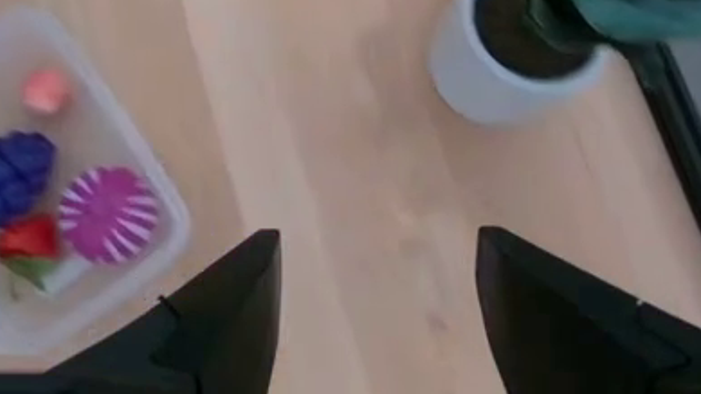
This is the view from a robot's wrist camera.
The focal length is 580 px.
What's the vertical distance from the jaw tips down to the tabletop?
Roughly 263 mm.
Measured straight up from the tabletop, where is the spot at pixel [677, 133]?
Roughly 15 mm.
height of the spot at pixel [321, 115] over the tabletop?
Roughly 0 mm.
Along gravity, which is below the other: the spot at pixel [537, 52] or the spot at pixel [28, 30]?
The spot at pixel [28, 30].
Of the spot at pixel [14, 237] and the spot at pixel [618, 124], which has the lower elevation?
The spot at pixel [618, 124].
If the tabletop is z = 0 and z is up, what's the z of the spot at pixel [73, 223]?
Roughly 42 mm.
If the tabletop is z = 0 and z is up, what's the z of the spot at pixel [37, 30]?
Roughly 48 mm.
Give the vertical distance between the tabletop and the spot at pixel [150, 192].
Roughly 34 mm.
